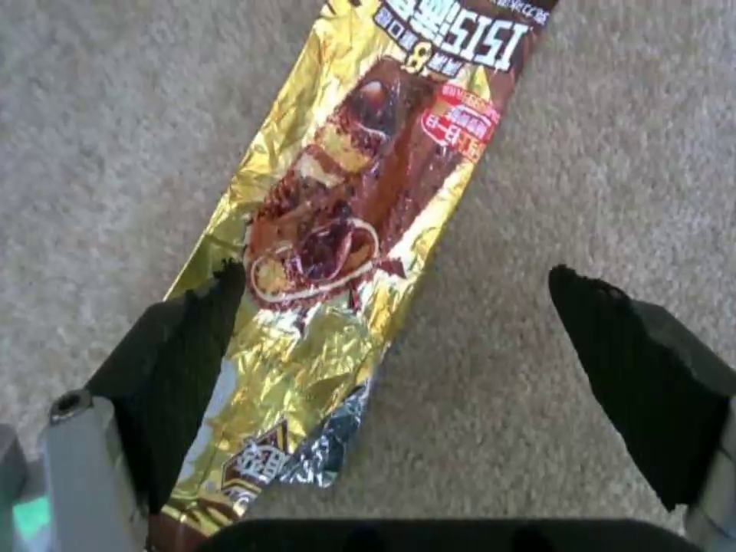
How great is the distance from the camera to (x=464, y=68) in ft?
0.470

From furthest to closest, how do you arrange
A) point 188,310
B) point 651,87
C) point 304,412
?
point 651,87 → point 304,412 → point 188,310

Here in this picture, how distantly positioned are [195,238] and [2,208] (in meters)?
0.072

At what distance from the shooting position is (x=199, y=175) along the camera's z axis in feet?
0.462

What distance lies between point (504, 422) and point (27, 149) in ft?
0.633

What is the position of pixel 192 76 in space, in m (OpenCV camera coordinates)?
(-0.069, -0.059, 0.146)

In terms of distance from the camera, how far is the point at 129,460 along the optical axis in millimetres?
70

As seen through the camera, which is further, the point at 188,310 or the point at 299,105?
the point at 299,105

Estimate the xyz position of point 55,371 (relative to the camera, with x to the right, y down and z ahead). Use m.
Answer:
(-0.111, 0.025, 0.132)

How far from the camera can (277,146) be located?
132 mm

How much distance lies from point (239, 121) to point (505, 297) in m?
0.112

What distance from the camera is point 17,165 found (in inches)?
5.52

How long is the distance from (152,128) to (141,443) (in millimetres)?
106

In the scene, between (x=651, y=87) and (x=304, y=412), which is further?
(x=651, y=87)

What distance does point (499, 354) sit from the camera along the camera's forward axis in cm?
13.5

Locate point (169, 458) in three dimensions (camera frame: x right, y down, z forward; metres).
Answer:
(-0.043, 0.029, 0.079)

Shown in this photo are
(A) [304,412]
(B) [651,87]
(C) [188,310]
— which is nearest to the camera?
(C) [188,310]

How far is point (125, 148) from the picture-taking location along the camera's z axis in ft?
0.465

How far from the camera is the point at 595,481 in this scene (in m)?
0.130

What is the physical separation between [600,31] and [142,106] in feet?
0.602

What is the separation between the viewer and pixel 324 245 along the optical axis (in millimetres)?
130

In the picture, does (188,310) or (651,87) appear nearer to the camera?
(188,310)

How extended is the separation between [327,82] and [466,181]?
5.8cm
